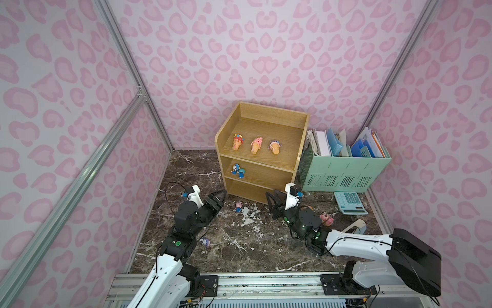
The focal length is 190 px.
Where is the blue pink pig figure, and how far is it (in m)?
(238, 204), 0.955 m
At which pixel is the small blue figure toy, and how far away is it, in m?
(235, 167), 0.884 m
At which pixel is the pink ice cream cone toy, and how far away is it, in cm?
(255, 144), 75.7 cm
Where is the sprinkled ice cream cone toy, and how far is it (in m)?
(238, 140), 0.772 m
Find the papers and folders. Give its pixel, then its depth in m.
(326, 142), 0.881 m
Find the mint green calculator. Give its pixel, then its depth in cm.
(350, 203), 96.1 cm
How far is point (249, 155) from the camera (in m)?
0.766
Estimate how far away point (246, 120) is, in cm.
90.4
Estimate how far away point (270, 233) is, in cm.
88.6
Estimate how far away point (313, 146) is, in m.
0.871
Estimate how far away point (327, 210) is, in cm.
96.0
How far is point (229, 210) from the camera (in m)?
0.963
